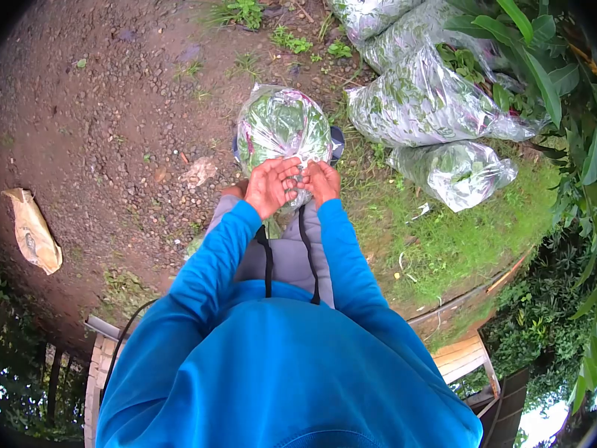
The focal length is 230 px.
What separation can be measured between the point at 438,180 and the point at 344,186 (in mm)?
563

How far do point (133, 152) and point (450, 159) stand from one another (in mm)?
1346

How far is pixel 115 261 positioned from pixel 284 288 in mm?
1504

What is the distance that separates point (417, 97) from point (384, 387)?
65.9 cm

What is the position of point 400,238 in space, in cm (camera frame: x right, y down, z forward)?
(72.0, 9.5, 149.7)

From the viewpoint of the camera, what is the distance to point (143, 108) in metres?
0.772

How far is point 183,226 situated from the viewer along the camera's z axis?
1196mm

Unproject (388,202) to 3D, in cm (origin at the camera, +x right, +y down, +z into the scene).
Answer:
(52.8, -13.0, 127.4)

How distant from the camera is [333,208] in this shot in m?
0.442

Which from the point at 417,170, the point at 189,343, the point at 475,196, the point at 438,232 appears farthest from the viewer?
the point at 438,232

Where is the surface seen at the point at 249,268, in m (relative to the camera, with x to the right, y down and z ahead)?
(-0.115, 0.104, 0.518)

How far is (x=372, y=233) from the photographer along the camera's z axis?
1469 mm

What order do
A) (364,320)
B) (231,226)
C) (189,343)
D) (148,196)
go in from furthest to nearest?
1. (148,196)
2. (231,226)
3. (364,320)
4. (189,343)

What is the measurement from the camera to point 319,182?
45.2 cm

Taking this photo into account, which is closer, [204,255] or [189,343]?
[189,343]

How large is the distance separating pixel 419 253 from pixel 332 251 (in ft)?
5.098

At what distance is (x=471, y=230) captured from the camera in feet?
4.529

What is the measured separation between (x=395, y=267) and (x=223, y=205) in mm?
1560

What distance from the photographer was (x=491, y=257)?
1612 millimetres

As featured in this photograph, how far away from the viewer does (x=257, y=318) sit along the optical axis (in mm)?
269

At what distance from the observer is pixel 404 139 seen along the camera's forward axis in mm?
745

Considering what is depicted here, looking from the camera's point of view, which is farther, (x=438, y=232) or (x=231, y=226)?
(x=438, y=232)

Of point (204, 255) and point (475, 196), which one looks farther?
point (475, 196)
